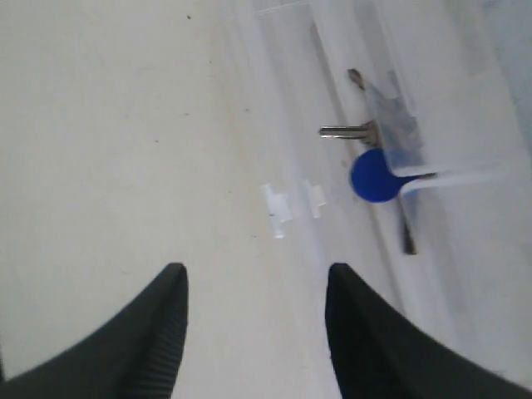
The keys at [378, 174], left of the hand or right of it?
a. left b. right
b.
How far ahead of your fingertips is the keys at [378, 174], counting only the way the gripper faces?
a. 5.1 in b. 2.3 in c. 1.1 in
a.
